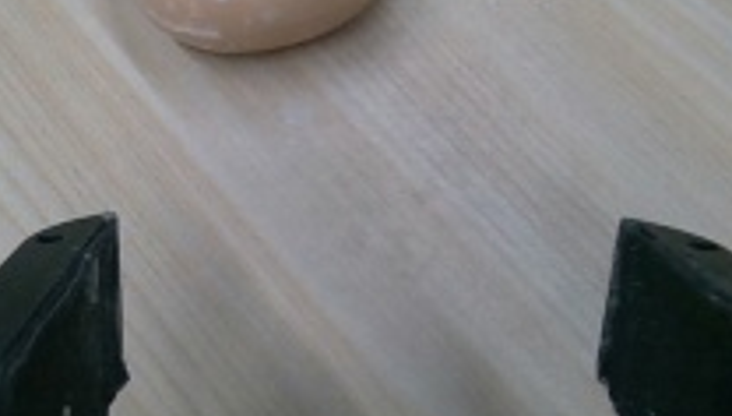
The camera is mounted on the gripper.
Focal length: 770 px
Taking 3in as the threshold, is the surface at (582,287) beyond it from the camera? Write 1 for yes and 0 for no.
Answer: 1
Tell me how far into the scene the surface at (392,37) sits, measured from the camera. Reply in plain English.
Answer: From the viewpoint of this photo, the surface at (392,37) is 6.1in away.
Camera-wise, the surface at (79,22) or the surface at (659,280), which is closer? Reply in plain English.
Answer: Of the surface at (659,280) and the surface at (79,22), the one nearer the lens is the surface at (659,280).
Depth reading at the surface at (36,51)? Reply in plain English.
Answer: From the viewpoint of this photo, the surface at (36,51) is 5.8in away.
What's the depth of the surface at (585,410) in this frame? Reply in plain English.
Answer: The distance from the camera to the surface at (585,410) is 5.3in.
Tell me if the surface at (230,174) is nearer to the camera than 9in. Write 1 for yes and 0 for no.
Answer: 1
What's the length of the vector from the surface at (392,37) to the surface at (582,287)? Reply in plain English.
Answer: The surface at (392,37) and the surface at (582,287) are 2.4in apart.
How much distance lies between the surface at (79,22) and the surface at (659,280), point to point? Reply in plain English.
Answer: A straight line from the surface at (79,22) to the surface at (659,280) would be 4.6in long.
